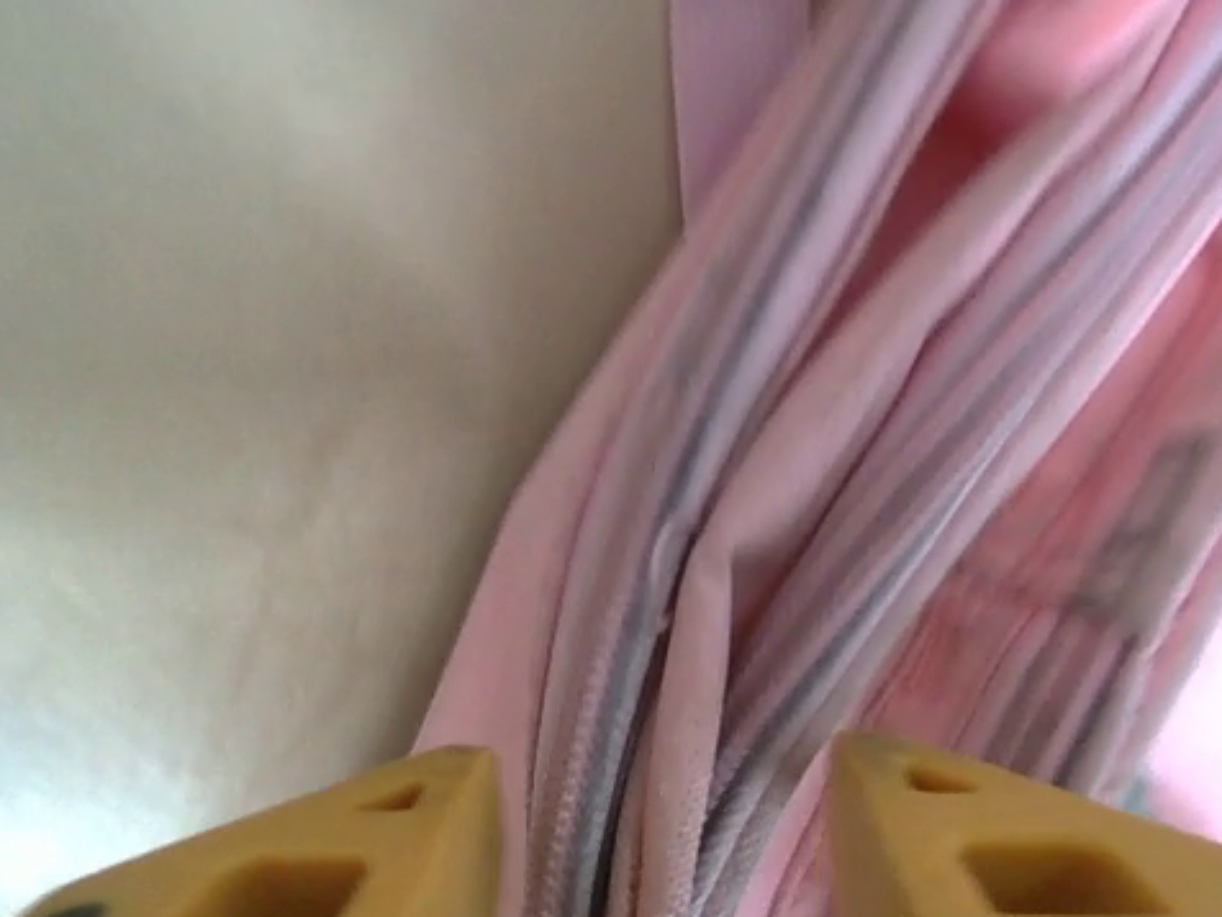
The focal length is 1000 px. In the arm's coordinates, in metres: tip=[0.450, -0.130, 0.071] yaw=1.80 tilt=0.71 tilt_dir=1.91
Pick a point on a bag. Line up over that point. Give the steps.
Bag: at (992, 319)
Where the gripper would land: (583, 720)
Offset right in the image ≈ 0.048 m
Offset up in the image ≈ 0.036 m
Image right, in the arm's axes = (cos(yaw), sin(yaw)) = (cos(1.80), sin(1.80)) = (-0.227, 0.974)
Image up, in the arm's axes = (-sin(yaw), cos(yaw)) = (-0.974, -0.227)
Move = offset right × image right + offset up × image up = 0.048 × (-0.227, 0.974) + 0.036 × (-0.974, -0.227) = (-0.046, 0.039) m
Goal = tip + move = (0.450, -0.130) + (-0.046, 0.039) = (0.404, -0.091) m
Length of the move = √((-0.046)² + 0.039²) = 0.060 m
Lined up before moving (within 0.02 m)? 0.060 ≥ 0.02, so no
